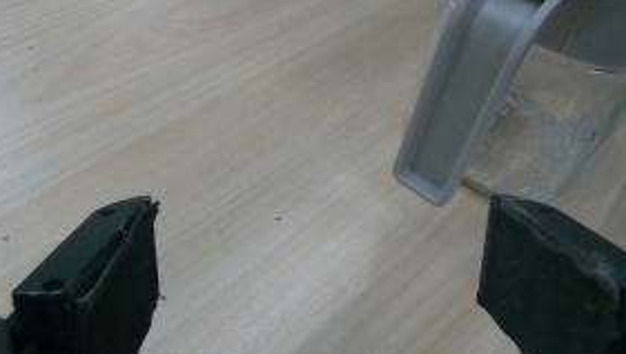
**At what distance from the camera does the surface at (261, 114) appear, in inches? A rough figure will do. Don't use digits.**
nine inches

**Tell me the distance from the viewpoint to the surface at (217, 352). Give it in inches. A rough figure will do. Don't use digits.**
six inches

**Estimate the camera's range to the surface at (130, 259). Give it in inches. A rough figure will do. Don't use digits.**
three inches

